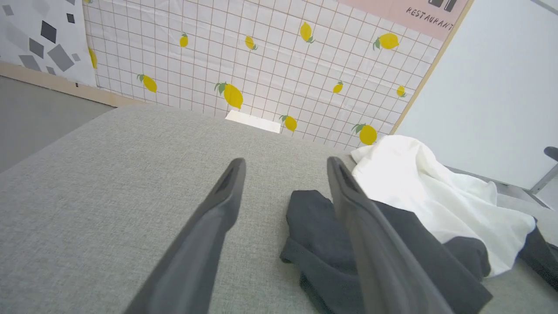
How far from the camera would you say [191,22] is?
0.737 m

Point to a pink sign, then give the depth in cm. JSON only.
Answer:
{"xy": [418, 13], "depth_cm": 67.8}

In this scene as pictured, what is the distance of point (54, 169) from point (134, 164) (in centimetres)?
7.3

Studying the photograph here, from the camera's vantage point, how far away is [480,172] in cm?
121.3

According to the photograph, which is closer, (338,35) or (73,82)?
(338,35)

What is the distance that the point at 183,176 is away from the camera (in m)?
0.241

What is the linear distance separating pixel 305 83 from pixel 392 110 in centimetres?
36.4

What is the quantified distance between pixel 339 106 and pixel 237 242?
76.8cm

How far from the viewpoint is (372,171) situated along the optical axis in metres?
0.320

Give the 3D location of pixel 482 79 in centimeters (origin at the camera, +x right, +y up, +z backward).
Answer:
(93.9, 31.5, -93.9)

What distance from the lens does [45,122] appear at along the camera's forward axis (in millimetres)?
758

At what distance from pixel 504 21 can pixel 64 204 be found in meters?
1.409

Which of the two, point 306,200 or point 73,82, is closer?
point 306,200

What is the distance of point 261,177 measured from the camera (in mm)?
271

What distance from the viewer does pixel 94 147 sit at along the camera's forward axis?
0.822 feet

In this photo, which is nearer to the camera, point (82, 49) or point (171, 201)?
point (171, 201)

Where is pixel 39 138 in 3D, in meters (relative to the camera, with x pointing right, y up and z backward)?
(-0.809, 0.030, -0.694)

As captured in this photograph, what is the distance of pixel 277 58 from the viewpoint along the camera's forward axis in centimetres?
78.2
